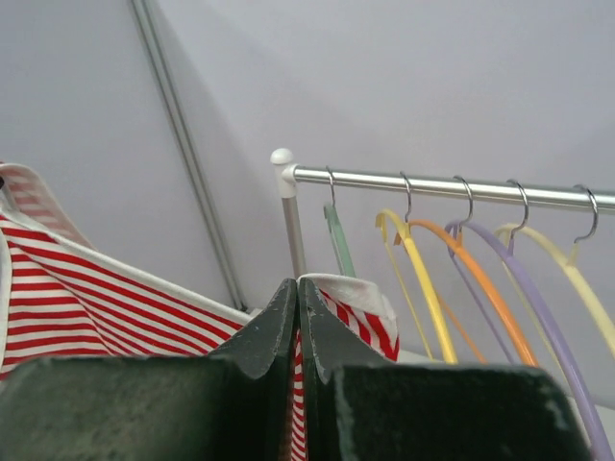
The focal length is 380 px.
[request] Estimate the distance from the camera to the point at x=603, y=279.
[reply] approx. 60.0 cm
[request] please estimate depth for the point at x=171, y=207
[reply] approx. 89.6 cm
[request] What's the distance from my viewpoint to the point at x=477, y=299?
[reply] approx. 73.3 cm
[request] Which of the point at x=280, y=281 and the point at x=332, y=327 is at the greater distance from the camera?
[reply] the point at x=280, y=281
[request] I'd like the distance from the camera to the point at x=467, y=288.
[reply] approx. 73.2 cm
[request] Depth of the point at x=504, y=17 from the viewer?
[reply] approx. 49.1 cm
